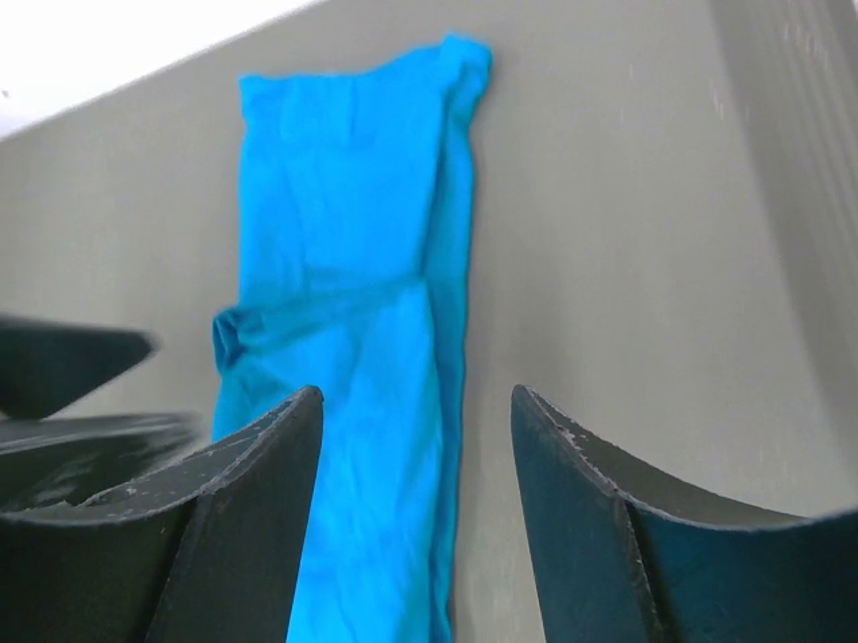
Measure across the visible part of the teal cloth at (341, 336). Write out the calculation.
True size ≈ 15.9 cm
Edge pixels: (213, 328), (463, 345)
Size in the image = √((463 - 213)² + (345 - 328)²) = 251 px
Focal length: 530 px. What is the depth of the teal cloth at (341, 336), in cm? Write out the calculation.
Distance from the camera = focal length × true size / size in the image = 530 × 15.9 / 251 = 33.6 cm
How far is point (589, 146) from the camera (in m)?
0.304
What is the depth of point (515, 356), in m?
0.295
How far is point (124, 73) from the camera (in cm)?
47.4
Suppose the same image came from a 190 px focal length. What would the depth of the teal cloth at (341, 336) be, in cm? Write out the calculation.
Distance from the camera = focal length × true size / size in the image = 190 × 15.9 / 251 = 12.0 cm
